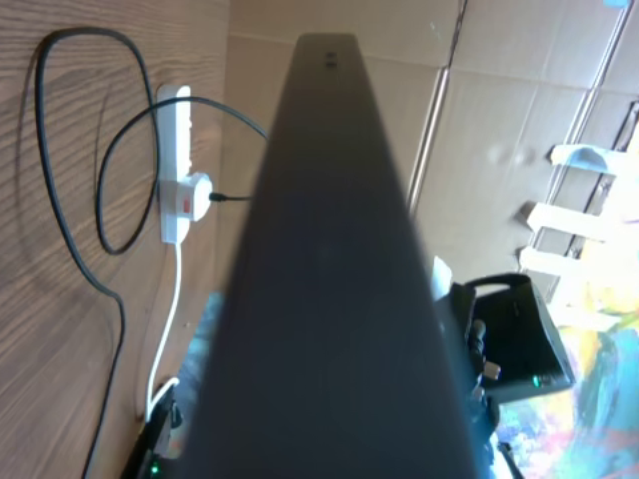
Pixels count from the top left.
How far away does the spot at 607,371 sit from the point where this was shot?
1: 1.23 meters
2: 0.76 meters
3: 0.29 meters
4: 0.47 meters
1
What's the range from the camera to the spot at 48,415?
1: 0.18 meters
2: 0.33 meters
2
For this image, determine the depth of the spot at 120,43.
1: 0.38 meters
2: 0.18 meters
1
Estimate the camera's range to the spot at 627,265.
1: 2.22 meters
2: 0.27 meters
3: 1.10 meters
4: 0.54 meters
3
